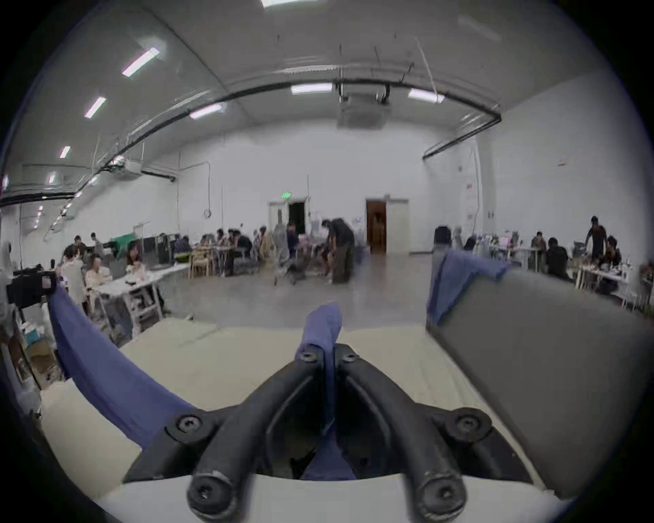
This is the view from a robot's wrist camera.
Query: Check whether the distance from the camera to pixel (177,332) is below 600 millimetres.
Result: No.
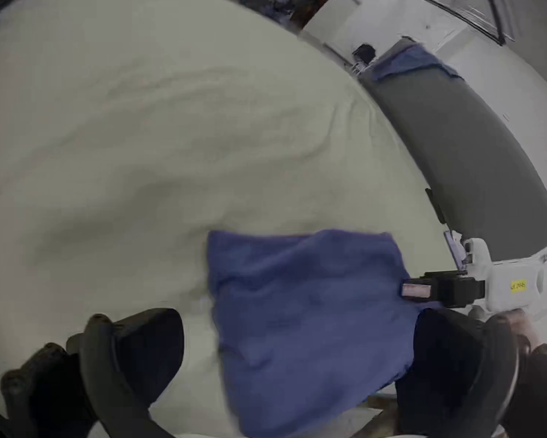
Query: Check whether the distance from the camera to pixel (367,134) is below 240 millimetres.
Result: No.
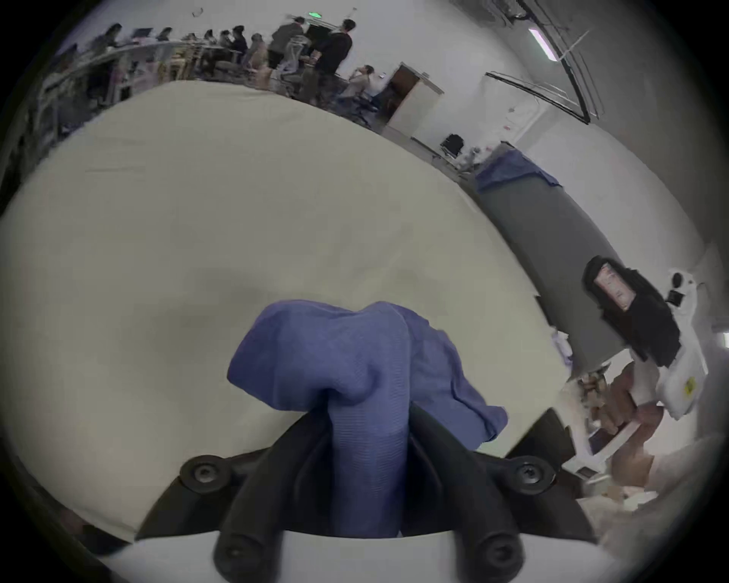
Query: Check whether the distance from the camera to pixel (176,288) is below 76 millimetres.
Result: No.
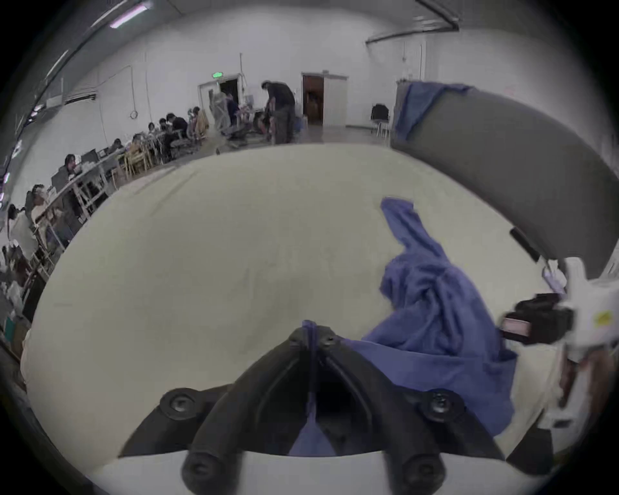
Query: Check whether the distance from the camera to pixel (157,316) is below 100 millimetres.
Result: No.
